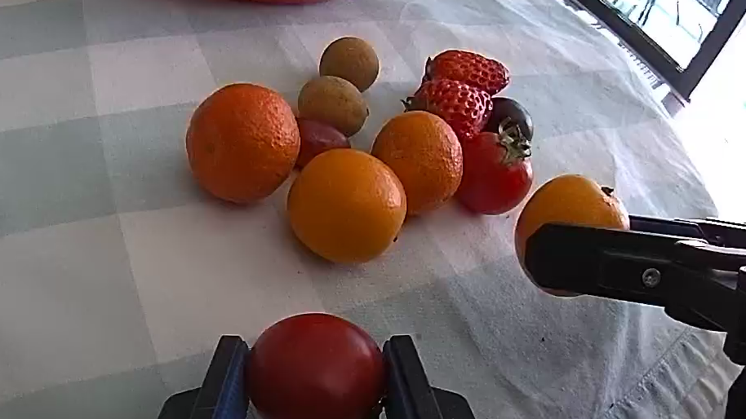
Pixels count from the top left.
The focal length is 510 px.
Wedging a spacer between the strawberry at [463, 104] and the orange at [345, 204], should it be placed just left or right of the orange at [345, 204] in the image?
Right
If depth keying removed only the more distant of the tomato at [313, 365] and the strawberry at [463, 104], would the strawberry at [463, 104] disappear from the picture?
Yes
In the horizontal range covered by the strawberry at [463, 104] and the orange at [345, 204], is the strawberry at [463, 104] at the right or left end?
Right
